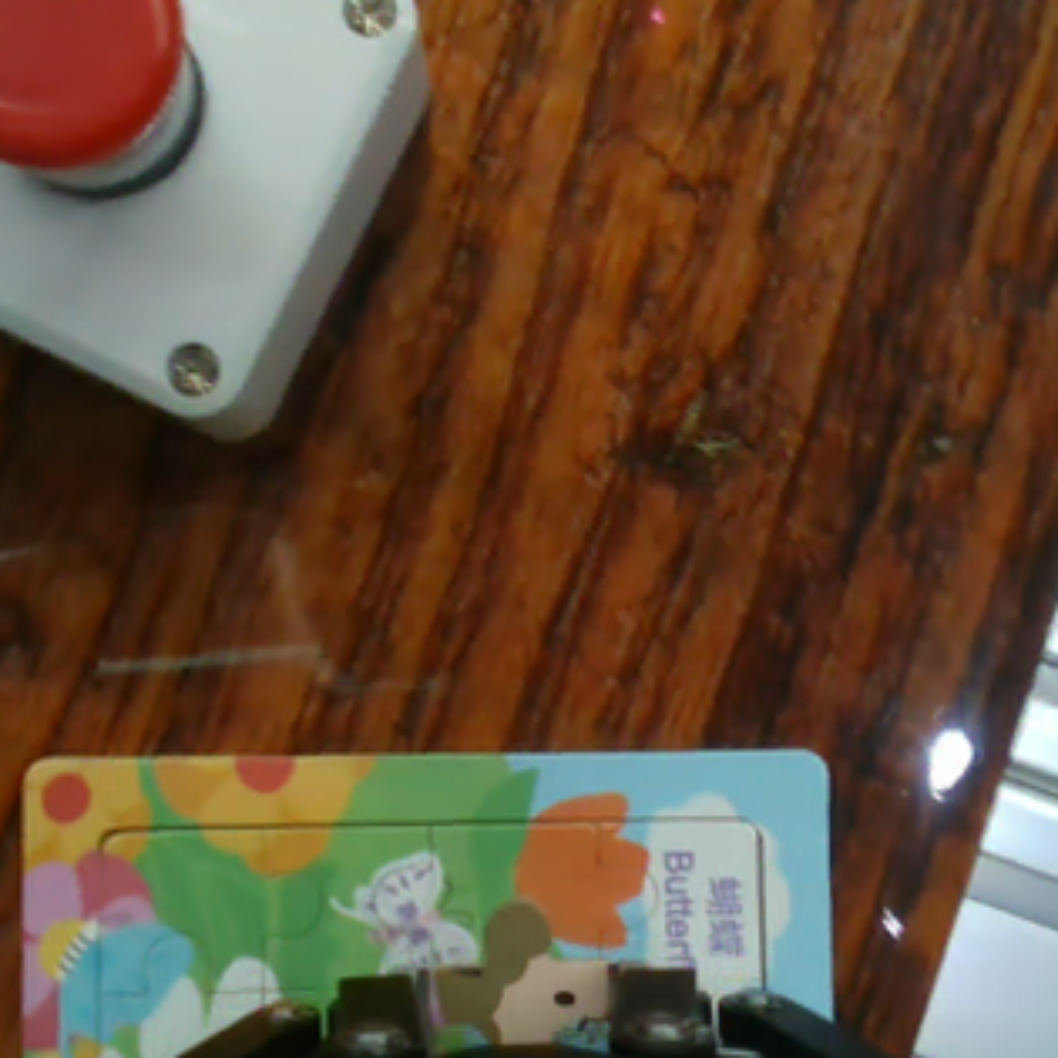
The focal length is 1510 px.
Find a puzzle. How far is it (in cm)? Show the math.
Location: (246, 878)
Opposite edges: (23, 932), (826, 922)
Apparent span = √((826 - 23)² + (932 - 922)²) = 803 px
Physical span ≈ 14.8 cm
Distance = focal length × physical span / apparent span = 1510 × 14.8 / 803 = 27.8 cm
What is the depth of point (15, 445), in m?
0.284
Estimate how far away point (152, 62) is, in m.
0.190
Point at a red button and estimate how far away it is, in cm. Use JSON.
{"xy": [45, 62], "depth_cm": 18.8}
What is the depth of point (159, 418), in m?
0.285
